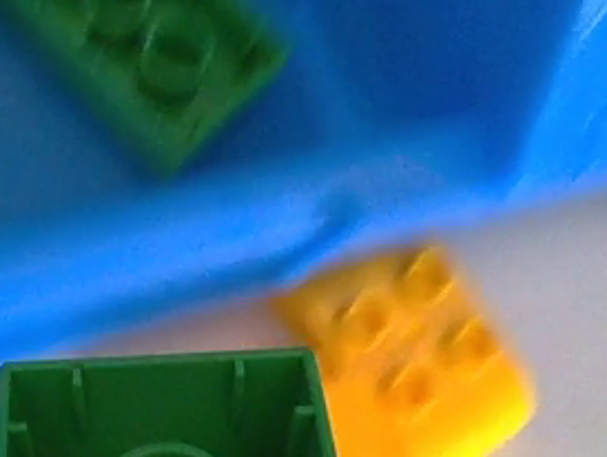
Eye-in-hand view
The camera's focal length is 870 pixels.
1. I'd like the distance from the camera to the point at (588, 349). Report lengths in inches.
approximately 8 inches
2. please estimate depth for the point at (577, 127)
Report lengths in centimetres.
approximately 14 centimetres
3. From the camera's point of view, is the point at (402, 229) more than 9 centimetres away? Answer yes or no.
yes
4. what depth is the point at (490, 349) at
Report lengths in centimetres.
approximately 18 centimetres
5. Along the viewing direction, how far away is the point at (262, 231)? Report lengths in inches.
approximately 5 inches
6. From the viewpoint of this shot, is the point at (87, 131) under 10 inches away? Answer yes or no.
yes
